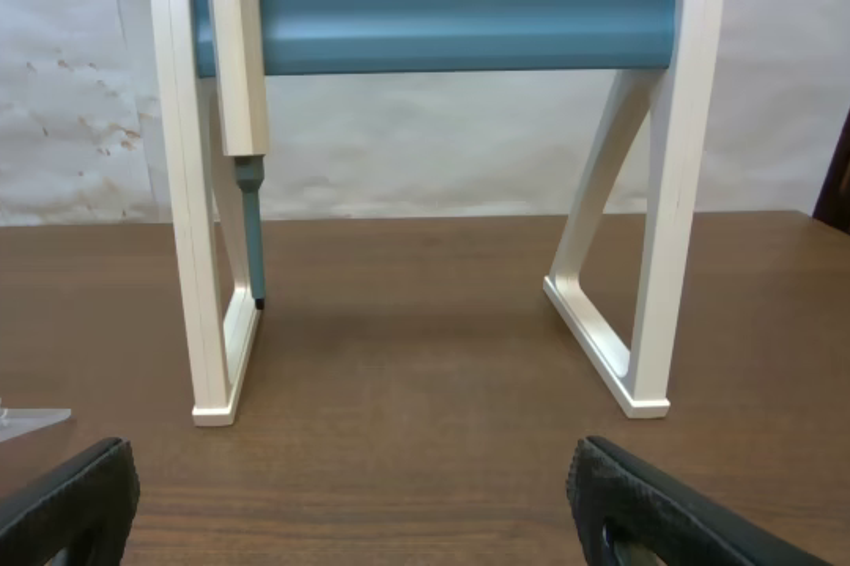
By how much should the gripper move forward to bring its tips level with the white leg at (x=677, y=88)? No need to be exact. Answer: roughly 235 mm
Which direction, up or down in its own view, must the hand go to point right at the white leg at (x=677, y=88)? Answer: up
Relative to my fingertips, how far to the side is the white leg at (x=677, y=88)? No need to be exact. Answer: right: 178 mm
